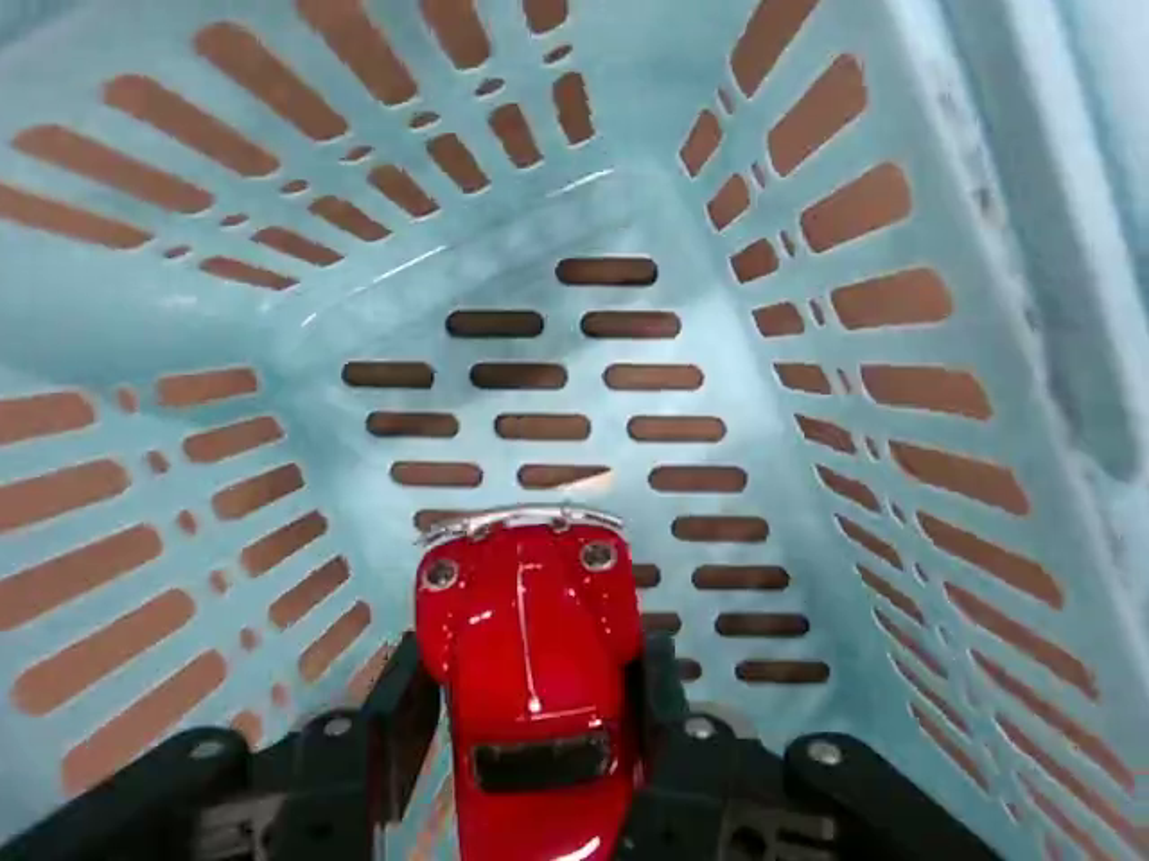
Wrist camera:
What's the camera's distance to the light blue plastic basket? approximately 17.3 centimetres
